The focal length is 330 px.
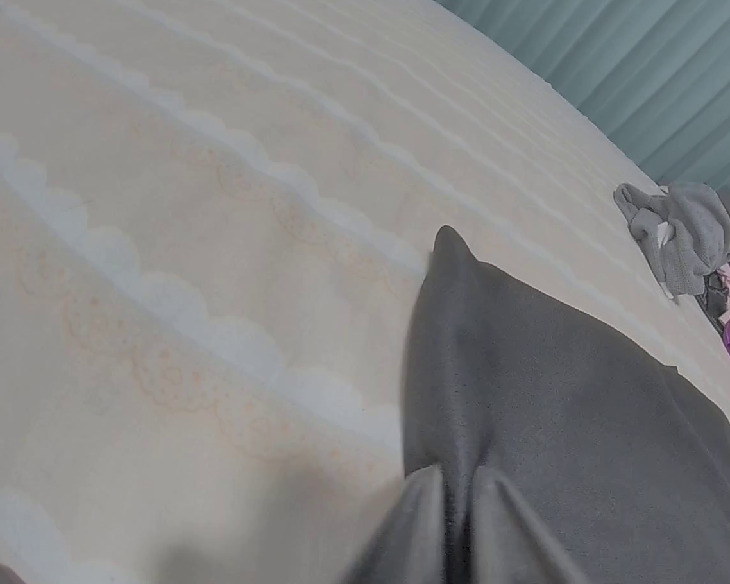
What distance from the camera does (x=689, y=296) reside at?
34.4 centimetres

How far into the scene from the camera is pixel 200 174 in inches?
5.30

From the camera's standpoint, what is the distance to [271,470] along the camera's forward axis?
85 mm

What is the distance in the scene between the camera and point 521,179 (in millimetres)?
260

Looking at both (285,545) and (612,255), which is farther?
(612,255)

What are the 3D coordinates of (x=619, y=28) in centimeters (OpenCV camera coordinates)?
(91.0, -108.2, 84.2)

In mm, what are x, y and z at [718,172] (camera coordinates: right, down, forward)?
(1600, -613, 938)

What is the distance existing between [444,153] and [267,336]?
0.185 m

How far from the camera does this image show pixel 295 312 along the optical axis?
11.6 cm

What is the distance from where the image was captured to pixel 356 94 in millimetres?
224

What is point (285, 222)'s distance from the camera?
13.7 centimetres

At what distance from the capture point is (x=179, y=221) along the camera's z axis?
0.119 m

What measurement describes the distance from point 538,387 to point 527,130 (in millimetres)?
377

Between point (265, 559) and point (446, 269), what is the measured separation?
0.399 ft

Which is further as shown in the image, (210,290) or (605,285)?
(605,285)

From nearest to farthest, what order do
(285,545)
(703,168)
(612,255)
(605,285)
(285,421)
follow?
1. (285,545)
2. (285,421)
3. (605,285)
4. (612,255)
5. (703,168)

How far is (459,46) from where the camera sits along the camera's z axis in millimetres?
507

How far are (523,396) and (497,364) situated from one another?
0.017 meters

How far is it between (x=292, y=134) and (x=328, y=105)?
4.8 centimetres

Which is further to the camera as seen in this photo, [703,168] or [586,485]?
[703,168]

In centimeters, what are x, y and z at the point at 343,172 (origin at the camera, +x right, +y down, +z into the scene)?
(-1.3, -6.0, 16.8)

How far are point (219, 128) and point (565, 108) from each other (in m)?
0.931

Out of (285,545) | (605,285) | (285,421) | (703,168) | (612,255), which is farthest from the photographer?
(703,168)
